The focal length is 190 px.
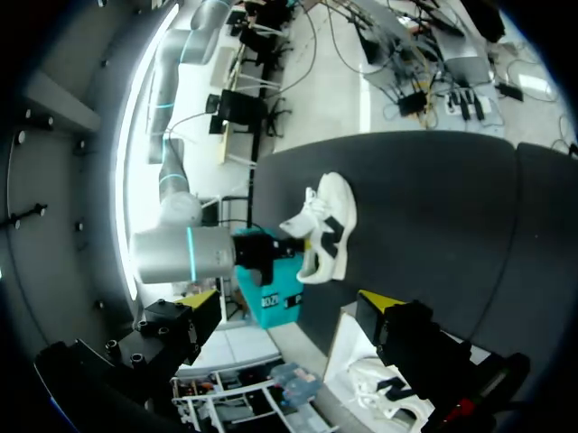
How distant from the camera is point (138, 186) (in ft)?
7.949

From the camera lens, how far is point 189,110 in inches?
100.25

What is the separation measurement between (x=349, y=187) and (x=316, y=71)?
208.3 cm

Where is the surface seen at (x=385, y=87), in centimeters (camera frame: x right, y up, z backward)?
(57.9, 82.2, -84.6)

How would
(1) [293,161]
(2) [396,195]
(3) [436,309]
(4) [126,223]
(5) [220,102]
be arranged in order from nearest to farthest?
(3) [436,309] < (2) [396,195] < (1) [293,161] < (5) [220,102] < (4) [126,223]

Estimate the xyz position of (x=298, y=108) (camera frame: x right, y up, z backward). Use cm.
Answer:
(9.8, 139.7, -205.2)

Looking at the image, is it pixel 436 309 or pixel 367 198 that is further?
pixel 367 198

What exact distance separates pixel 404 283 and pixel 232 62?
13.098 feet

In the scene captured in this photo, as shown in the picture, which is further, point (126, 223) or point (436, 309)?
point (126, 223)

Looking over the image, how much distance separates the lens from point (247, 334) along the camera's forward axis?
3060mm

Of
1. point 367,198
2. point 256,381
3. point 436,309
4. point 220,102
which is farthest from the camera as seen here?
point 256,381

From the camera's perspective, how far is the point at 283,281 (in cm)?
62.0

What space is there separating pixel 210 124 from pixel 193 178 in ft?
3.112

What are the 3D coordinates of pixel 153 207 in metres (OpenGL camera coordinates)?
(-2.309, 0.255, -2.627)

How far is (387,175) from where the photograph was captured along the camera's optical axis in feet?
1.196

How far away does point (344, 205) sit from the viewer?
42.8 centimetres

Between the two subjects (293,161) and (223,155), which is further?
(223,155)

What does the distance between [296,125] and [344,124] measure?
85.6 cm

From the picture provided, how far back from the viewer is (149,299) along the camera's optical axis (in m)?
2.874

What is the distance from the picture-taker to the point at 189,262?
276 mm

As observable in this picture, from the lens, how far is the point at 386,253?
1.221ft

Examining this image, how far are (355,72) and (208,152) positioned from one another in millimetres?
2573

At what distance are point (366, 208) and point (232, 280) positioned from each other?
371.6 cm
